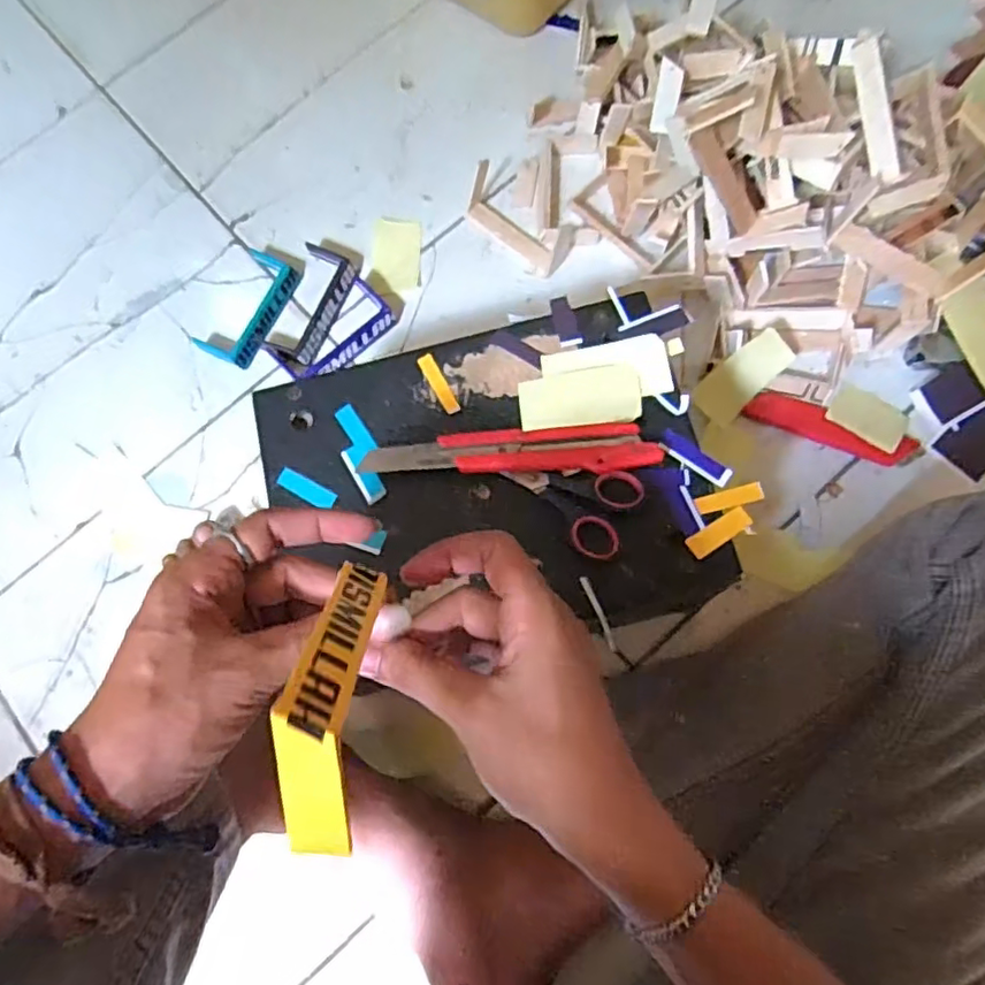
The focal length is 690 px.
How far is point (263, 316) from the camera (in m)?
0.630
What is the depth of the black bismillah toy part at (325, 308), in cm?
63.1
